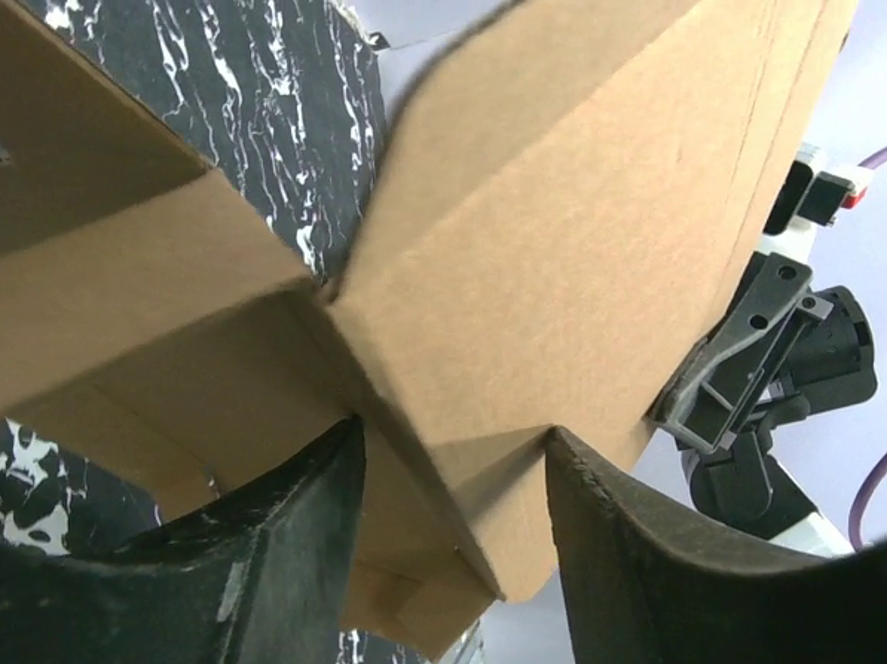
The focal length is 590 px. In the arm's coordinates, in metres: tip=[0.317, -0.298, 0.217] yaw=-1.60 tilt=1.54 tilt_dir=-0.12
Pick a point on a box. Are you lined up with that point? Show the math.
Box: at (589, 223)
Where the gripper would land if lowered vertically: (451, 434)
Offset right in the picture ~ -0.046 m (as if seen from straight overhead; perspective puts the point's pixel right of the landing spot)
Offset up in the picture ~ 0.016 m
Picture right, in the arm's axes = (cos(yaw), sin(yaw)) = (cos(-1.60), sin(-1.60)) = (-0.029, -1.000)
Picture up, in the arm's axes = (-sin(yaw), cos(yaw)) = (1.000, -0.029)
Move = offset right * picture right + offset up * picture up = -0.046 * (-0.029, -1.000) + 0.016 * (1.000, -0.029) = (0.017, 0.046) m
Goal = tip + move = (0.317, -0.298) + (0.017, 0.046) = (0.334, -0.252) m
Distance to move = sqrt(0.017**2 + 0.046**2) = 0.049 m
Lined up (within 0.02 m)? 0.049 >= 0.02, so no
